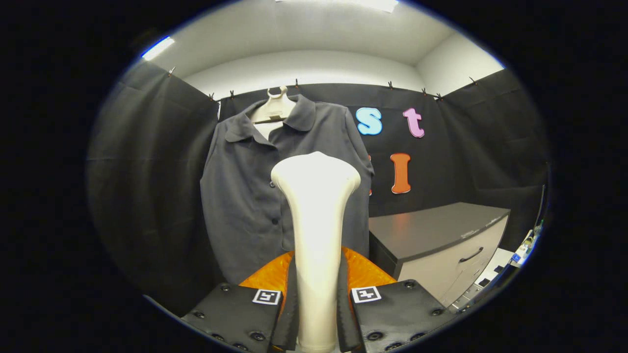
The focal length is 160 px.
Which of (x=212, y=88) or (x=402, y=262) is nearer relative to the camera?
(x=402, y=262)

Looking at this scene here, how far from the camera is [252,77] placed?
1.60 m

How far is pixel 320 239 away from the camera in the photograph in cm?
11.1

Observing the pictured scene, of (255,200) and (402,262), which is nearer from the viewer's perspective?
(402,262)

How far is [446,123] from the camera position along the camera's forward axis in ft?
3.51

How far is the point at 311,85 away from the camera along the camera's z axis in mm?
1112

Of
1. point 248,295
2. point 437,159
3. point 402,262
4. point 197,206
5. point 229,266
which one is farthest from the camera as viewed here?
point 437,159

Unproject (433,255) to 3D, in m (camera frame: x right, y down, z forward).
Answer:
(0.243, 0.174, 0.238)

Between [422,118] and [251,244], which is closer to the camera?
[251,244]

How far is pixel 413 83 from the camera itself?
1.67 meters

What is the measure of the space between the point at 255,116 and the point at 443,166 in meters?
1.43

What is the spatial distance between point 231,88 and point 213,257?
2.28 m

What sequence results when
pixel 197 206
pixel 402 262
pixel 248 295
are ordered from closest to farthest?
pixel 248 295 < pixel 402 262 < pixel 197 206

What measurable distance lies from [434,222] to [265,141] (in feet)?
1.86

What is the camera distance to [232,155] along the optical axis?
37.7 cm

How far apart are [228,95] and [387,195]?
1.70 meters

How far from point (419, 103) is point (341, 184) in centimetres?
157.1

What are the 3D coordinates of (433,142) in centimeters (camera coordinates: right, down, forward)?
(99.5, -40.0, 108.0)

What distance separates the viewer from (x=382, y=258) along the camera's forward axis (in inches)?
11.81

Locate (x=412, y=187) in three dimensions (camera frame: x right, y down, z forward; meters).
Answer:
(0.731, 0.037, 1.092)

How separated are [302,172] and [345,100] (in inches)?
48.36

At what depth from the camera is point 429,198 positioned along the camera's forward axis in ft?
3.56

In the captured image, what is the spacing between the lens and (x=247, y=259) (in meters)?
0.34
